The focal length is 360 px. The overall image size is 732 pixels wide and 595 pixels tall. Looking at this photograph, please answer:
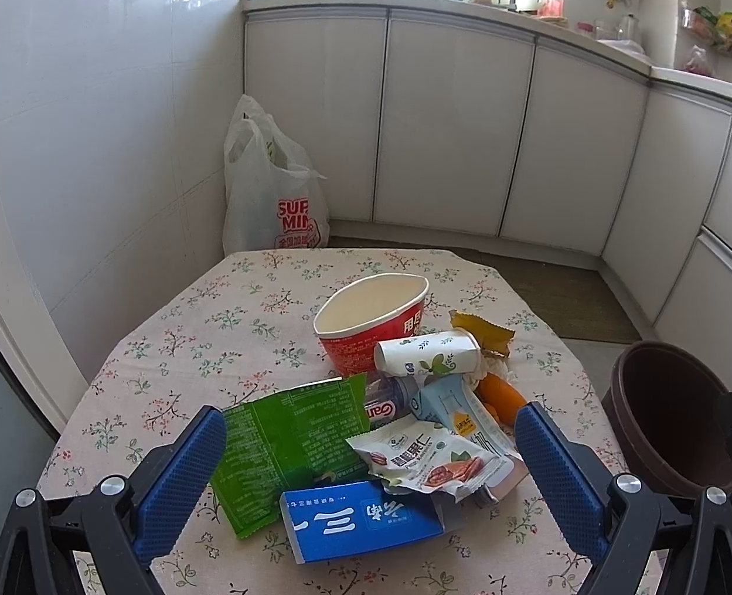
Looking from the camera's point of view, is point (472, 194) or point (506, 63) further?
point (472, 194)

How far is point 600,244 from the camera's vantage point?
1.07m

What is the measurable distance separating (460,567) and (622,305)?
111.7 cm

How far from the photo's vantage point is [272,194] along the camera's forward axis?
2.855 feet

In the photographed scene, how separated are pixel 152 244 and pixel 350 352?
21.12 inches

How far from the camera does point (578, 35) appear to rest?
680mm

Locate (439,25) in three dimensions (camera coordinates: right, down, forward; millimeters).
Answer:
(193, -731, 752)

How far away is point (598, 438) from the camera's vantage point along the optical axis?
322 millimetres

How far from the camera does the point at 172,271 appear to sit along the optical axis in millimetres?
725

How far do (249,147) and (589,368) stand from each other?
3.297 ft

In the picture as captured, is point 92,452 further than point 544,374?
No

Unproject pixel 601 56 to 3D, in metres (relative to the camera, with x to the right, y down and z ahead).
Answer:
(0.681, -0.712, 0.707)

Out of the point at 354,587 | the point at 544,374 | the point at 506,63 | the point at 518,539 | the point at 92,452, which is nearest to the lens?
the point at 354,587

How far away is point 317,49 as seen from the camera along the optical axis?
820mm

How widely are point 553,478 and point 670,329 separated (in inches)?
38.31

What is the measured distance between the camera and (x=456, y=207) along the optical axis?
1.07m

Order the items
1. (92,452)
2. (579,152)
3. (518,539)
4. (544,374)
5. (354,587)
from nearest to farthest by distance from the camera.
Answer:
(354,587), (518,539), (92,452), (544,374), (579,152)

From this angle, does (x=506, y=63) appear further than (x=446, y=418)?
Yes

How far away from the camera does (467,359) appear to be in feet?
0.98

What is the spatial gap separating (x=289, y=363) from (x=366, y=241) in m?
0.81

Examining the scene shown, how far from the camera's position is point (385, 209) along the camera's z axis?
43.33 inches

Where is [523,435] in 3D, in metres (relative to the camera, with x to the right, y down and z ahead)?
(0.050, 0.044, 0.101)

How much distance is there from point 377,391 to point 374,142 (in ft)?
2.78
